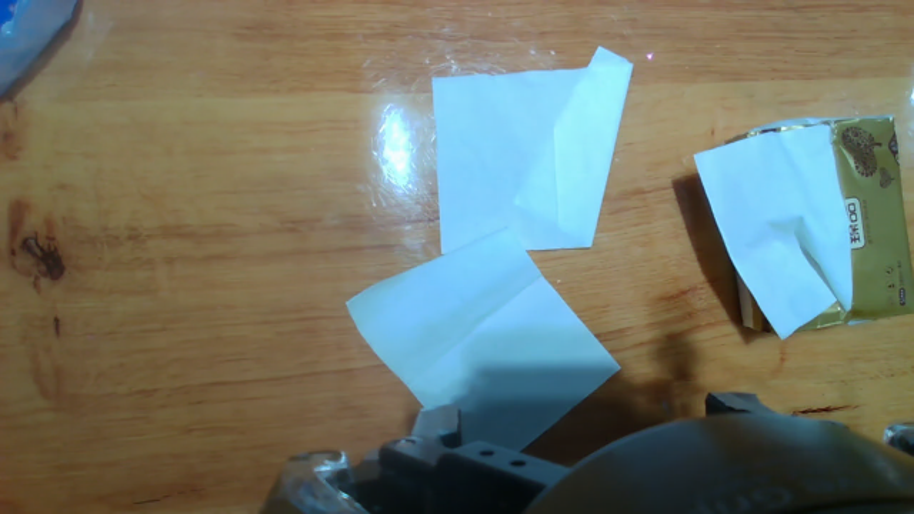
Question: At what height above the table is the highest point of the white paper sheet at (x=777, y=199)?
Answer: Approx. 67 millimetres.

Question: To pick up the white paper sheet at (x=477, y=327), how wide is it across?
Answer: Approx. 115 millimetres.

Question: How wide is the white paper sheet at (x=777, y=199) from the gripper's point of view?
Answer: Approx. 65 millimetres.

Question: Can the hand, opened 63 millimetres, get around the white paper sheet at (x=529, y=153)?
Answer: Nope.

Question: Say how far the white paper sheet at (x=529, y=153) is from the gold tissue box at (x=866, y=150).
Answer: Approx. 194 millimetres.

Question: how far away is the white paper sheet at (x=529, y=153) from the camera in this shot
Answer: Approx. 424 millimetres.

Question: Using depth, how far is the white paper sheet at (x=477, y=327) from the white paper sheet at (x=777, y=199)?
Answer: Approx. 194 millimetres.

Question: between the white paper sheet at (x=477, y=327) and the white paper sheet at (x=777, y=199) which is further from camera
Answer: The white paper sheet at (x=477, y=327).

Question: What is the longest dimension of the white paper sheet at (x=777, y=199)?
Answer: Approx. 108 millimetres.

